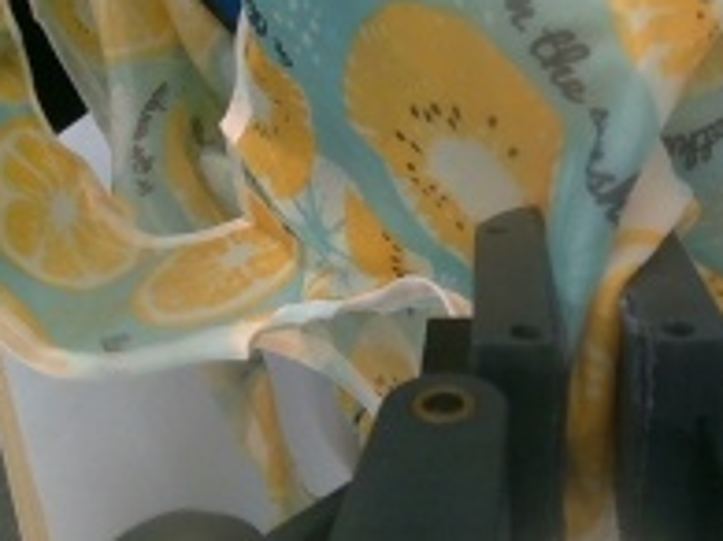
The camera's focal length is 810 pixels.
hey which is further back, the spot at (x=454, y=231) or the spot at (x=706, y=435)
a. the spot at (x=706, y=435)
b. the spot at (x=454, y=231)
b. the spot at (x=454, y=231)
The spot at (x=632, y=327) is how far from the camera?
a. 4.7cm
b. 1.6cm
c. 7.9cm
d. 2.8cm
c. 7.9cm
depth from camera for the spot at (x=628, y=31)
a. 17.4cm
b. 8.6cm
b. 8.6cm
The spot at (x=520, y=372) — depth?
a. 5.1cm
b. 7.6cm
b. 7.6cm
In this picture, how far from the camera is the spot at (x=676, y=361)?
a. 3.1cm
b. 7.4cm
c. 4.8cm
b. 7.4cm
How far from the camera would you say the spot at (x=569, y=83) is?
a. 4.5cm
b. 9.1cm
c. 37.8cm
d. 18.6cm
b. 9.1cm
